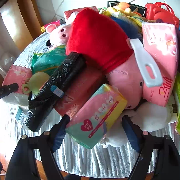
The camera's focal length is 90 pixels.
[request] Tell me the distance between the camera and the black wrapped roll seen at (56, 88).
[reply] 4.5 inches
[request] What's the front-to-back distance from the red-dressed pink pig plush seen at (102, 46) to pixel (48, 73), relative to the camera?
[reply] 4.2 inches
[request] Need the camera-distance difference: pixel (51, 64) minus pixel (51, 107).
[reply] 3.1 inches
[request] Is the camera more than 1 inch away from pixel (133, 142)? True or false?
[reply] True
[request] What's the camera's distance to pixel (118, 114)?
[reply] 4.0 inches
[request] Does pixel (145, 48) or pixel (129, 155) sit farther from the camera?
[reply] Pixel (129, 155)
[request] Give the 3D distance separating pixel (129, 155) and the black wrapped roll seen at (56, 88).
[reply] 6.9 inches
